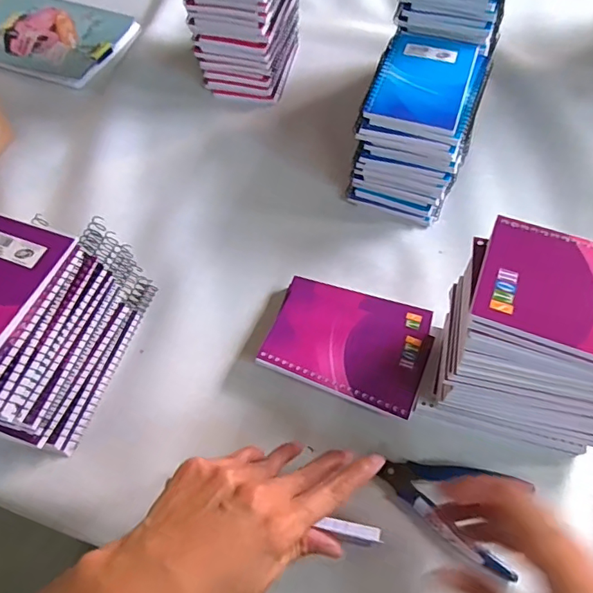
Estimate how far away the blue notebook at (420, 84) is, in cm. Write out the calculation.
Endpoints: (433, 37), (406, 127)
Physical size ≈ 8.9 cm
Size in the image = √((433 - 406)² + (127 - 37)²) = 94 px
Focal length ≈ 490 px
Distance from the camera = focal length · physical size / size in the image = 490 · 8.9 / 94 = 46.4 cm
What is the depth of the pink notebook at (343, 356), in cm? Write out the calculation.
Endpoints: (273, 323), (425, 367)
Physical size ≈ 13.6 cm
Size in the image = √((425 - 273)² + (367 - 323)²) = 158 px
Distance from the camera = focal length · physical size / size in the image = 490 · 13.6 / 158 = 42.2 cm
